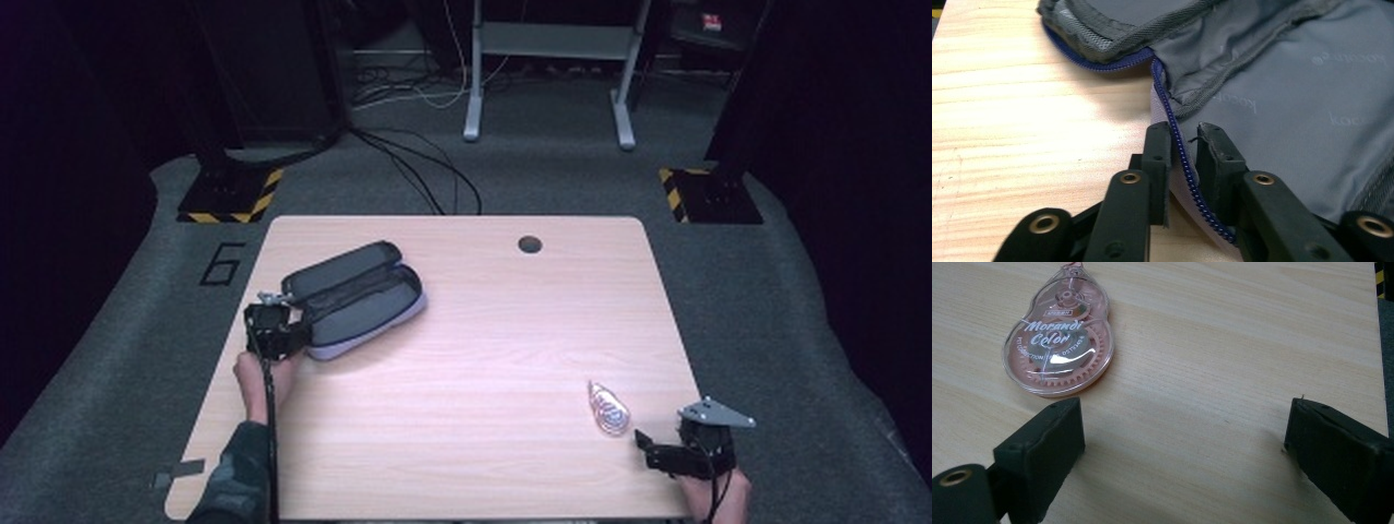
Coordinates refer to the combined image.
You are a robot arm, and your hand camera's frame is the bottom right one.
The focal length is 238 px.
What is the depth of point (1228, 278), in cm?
15.6
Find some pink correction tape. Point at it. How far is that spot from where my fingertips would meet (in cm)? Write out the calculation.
Where the fingertips would meet: pixel (1181, 406), depth ≈ 11.2 cm
Pink correction tape: pixel (1062, 344), depth ≈ 11.0 cm
Ahead = object depth - fingertip depth = 11.0 - 11.2 = -0.2 cm
Right of the fingertips ≈ -5.6 cm
Down from the fingertips ≈ -2.9 cm
Total distance = √(ahead² + right² + down²) = √((-0.2)² + (-5.6)² + (-2.9)²) = 6.3 cm
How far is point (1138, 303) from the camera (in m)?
0.145
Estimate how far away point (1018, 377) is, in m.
0.109
